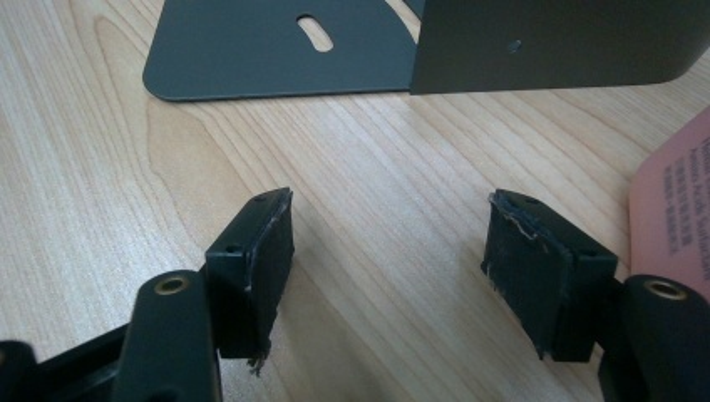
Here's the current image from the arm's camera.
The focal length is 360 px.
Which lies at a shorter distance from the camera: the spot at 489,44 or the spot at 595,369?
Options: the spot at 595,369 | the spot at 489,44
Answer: the spot at 595,369
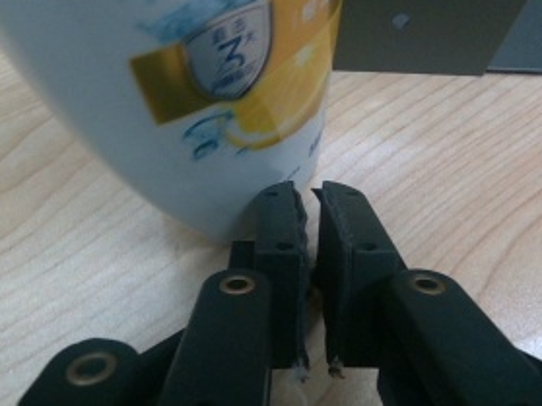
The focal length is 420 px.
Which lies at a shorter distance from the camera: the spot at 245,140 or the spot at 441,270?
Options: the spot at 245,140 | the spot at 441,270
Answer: the spot at 245,140
